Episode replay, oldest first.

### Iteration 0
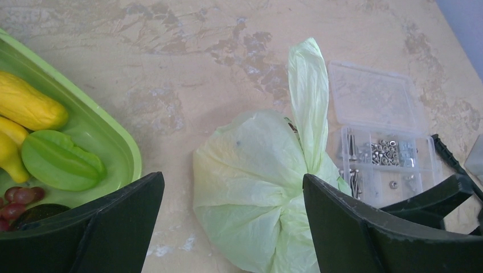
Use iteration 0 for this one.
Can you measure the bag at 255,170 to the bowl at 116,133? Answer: 0.167 m

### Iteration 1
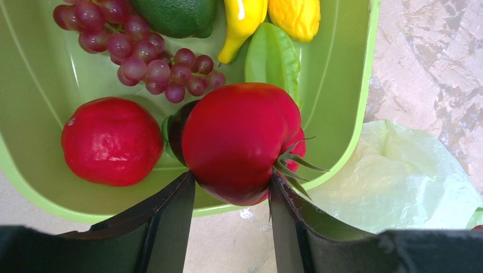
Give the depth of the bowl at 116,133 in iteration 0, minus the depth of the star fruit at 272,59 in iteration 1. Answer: 0.065 m
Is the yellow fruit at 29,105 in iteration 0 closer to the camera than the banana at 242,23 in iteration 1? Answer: nope
